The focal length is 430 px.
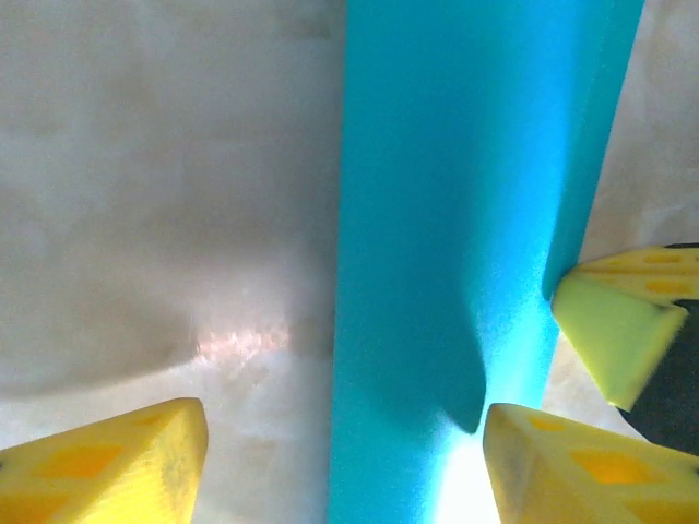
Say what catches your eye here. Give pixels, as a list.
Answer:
- paper [459,218]

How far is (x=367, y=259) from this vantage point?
10.6cm

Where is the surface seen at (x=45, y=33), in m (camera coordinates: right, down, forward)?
(-0.052, -0.041, 0.074)

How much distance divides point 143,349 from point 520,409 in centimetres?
8.4

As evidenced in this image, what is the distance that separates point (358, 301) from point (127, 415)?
0.187 feet

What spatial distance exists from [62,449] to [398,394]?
80 millimetres

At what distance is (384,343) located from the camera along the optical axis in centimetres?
11.4

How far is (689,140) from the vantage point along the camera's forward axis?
139 mm

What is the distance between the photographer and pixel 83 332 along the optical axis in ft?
0.312

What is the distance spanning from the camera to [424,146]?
0.095 metres

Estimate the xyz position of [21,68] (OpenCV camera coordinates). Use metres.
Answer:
(-0.056, -0.035, 0.075)

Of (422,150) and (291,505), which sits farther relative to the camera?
(291,505)

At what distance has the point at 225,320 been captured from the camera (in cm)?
10.6

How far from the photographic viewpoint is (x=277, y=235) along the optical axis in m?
0.102

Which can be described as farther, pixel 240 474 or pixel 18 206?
pixel 240 474

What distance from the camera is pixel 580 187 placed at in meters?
0.123

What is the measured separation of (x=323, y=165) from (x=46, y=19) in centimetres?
5.7

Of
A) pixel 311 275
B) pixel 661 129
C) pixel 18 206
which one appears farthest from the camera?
pixel 661 129
